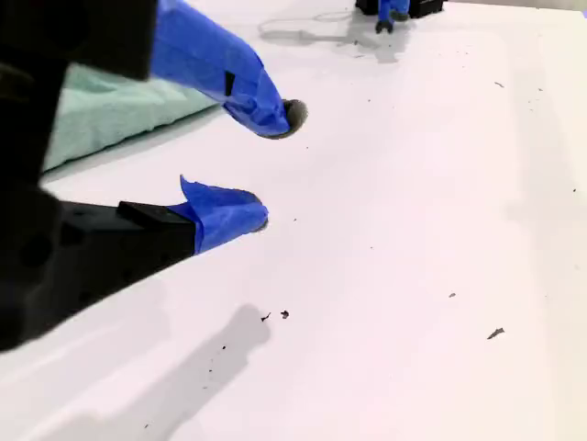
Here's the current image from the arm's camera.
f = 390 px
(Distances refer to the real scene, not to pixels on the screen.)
> Could you work out the distance between point (279, 196) and point (439, 381)? Roughly is fine.
around 0.12 m
> Estimate depth: point (326, 253). Roughly is fine.
around 0.17 m
> Find the distance between point (215, 295) and point (489, 288). Roughly is fine.
around 0.11 m
